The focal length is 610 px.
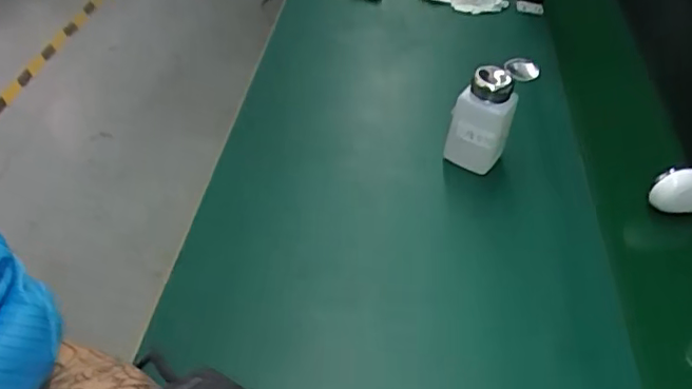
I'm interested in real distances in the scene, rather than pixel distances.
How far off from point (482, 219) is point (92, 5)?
7.585 ft

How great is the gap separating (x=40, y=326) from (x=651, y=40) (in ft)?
3.40

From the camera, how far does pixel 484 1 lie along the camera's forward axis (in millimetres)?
932

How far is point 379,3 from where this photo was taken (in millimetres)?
939

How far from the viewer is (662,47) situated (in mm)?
1030

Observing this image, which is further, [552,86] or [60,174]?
[60,174]

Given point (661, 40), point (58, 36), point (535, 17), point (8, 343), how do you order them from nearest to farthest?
1. point (8, 343)
2. point (535, 17)
3. point (661, 40)
4. point (58, 36)

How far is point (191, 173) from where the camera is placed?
6.075 feet

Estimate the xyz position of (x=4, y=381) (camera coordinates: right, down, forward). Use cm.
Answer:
(-16.5, 9.1, 30.1)

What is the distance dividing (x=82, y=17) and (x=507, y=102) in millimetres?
2224

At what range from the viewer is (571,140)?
631mm

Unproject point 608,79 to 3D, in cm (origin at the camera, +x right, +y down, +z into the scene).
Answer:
(45.3, -19.8, 104.5)

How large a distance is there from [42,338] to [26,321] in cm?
1.3

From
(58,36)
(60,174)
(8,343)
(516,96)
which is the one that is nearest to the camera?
(8,343)

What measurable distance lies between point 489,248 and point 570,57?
541 mm

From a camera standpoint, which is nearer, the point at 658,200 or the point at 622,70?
the point at 658,200

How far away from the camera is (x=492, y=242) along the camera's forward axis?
59.2cm

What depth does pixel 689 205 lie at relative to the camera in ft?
2.04

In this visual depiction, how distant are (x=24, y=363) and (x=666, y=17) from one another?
3.494ft

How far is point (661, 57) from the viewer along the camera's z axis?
1.03 metres

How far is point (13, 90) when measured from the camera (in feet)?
6.48

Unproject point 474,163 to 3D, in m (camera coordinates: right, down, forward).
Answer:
(0.134, -0.032, 0.633)

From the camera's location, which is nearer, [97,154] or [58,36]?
[97,154]
